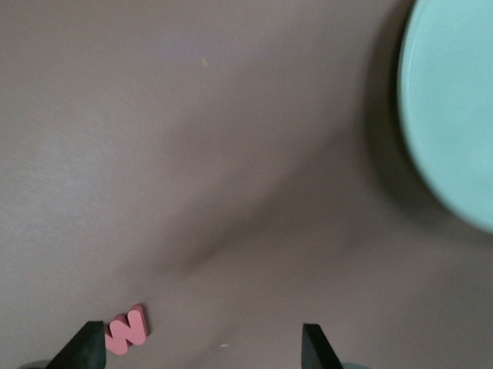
### From the fingertips, how far forward (along the gripper axis) is the pale mint-green plate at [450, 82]? Reply in plain English.
Along the gripper's pointing direction, the pale mint-green plate lies ahead of the fingertips by 60 mm.

### To point the jaws dead-on at the pale mint-green plate, how much should they move horizontally and vertically in the end effector's frame? Reply in plain English.
The lateral and vertical move bringing the gripper in line with the pale mint-green plate is 151 mm right and 133 mm up.

